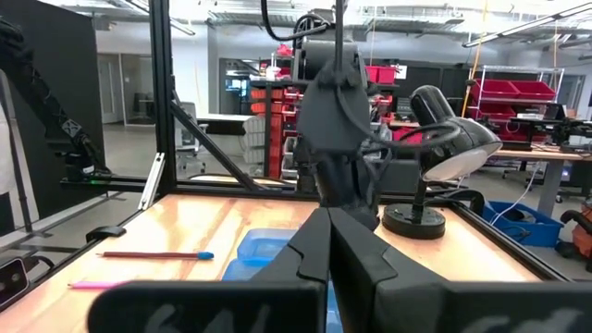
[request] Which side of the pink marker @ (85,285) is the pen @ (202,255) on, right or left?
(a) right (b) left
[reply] a
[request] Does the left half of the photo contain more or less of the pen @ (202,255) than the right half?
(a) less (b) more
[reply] b
